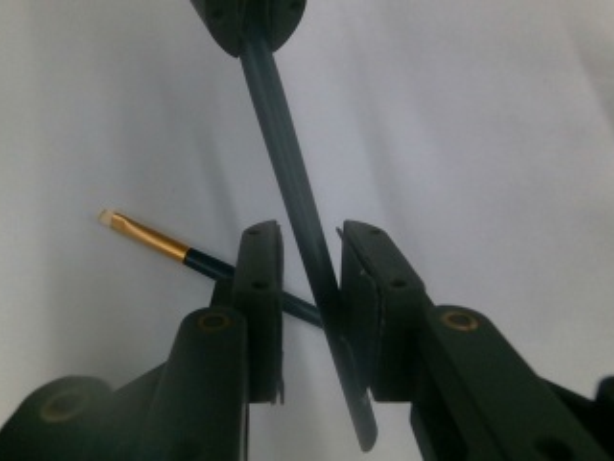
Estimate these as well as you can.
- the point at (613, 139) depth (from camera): 7.8 in.
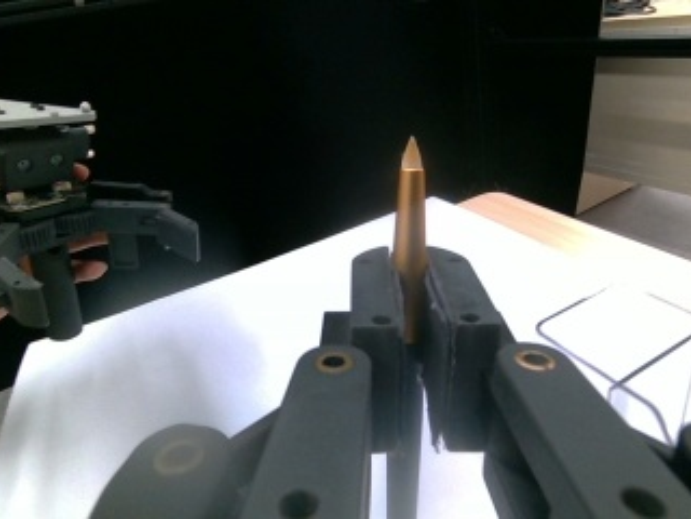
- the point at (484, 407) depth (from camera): 3.0 in.
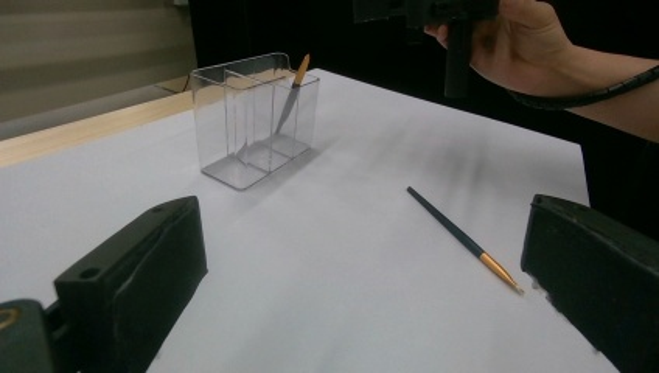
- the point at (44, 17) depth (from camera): 46.4 in.
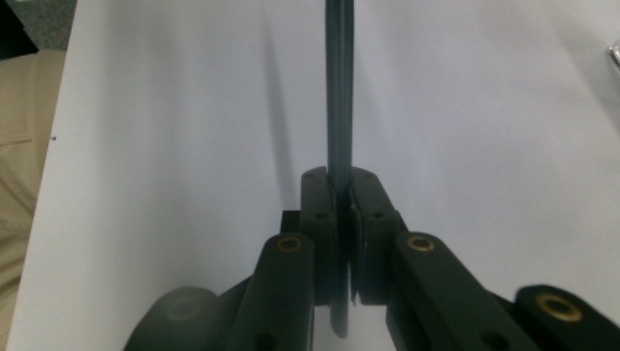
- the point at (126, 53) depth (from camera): 7.0 in.
